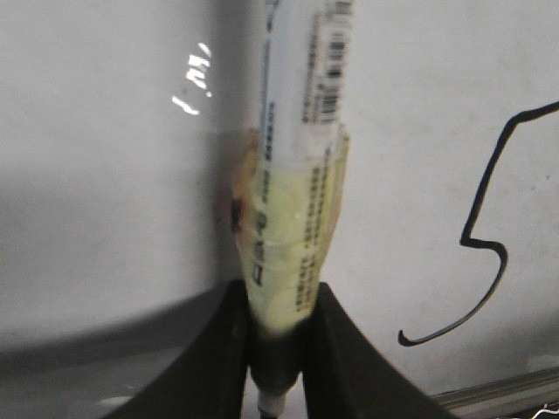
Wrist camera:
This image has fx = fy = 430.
In the gripper's frame, the marker at column 297, row 218 sits relative to its pointing line, up or down, at 38mm up.
Along the camera's viewing axis, the marker at column 297, row 218 is 83mm out.
Taken left-right from the claw, the marker at column 297, row 218 is located 3mm to the right.
